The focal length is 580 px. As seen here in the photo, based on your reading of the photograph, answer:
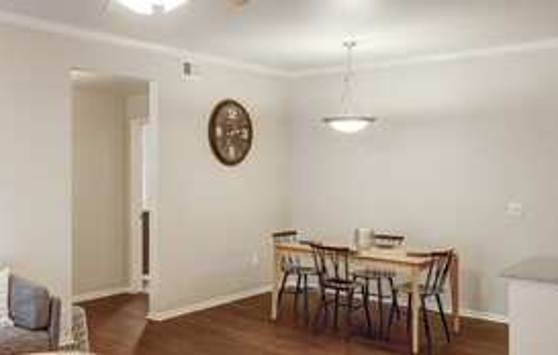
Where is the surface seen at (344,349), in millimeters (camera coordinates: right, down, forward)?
(508, 1449, 5047)

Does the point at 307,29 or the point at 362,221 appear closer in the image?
the point at 307,29

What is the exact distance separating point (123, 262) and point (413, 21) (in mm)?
4416

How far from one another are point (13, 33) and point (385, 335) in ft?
13.7

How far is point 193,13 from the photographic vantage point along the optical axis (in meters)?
4.38

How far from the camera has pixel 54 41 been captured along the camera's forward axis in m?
4.52

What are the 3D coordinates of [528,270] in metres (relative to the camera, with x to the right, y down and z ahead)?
(1.49, 0.56, 3.85)

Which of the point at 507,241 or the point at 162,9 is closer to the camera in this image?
the point at 162,9

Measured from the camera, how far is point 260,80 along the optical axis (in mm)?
7011

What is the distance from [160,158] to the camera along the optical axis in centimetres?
561

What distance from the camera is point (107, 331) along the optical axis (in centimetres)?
522

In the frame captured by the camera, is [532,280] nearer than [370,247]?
Yes

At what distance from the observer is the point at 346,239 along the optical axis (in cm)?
693

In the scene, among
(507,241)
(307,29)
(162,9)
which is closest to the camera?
(162,9)

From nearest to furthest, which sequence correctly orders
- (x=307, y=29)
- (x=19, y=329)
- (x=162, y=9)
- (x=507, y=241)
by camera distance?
(x=162, y=9) → (x=19, y=329) → (x=307, y=29) → (x=507, y=241)

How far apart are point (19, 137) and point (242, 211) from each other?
119 inches

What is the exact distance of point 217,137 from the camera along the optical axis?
6290 mm

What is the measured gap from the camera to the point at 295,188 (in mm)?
7477

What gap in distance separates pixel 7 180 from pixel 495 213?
4615 mm

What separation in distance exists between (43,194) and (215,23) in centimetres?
199

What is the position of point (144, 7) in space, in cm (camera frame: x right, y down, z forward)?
(-62, -77, 252)

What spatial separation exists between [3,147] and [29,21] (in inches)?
40.7

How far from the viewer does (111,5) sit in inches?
159
